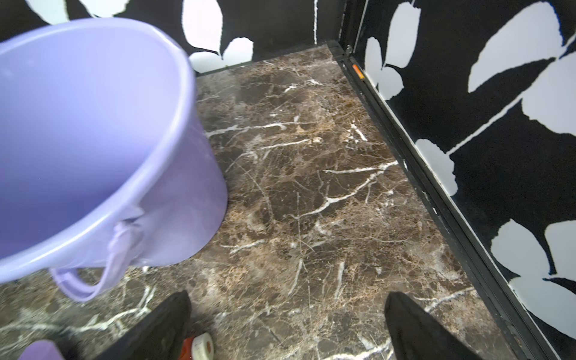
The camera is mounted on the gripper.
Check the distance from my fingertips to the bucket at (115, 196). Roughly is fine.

105 millimetres

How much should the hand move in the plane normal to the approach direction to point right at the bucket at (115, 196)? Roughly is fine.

95 millimetres to the left and 33 millimetres up

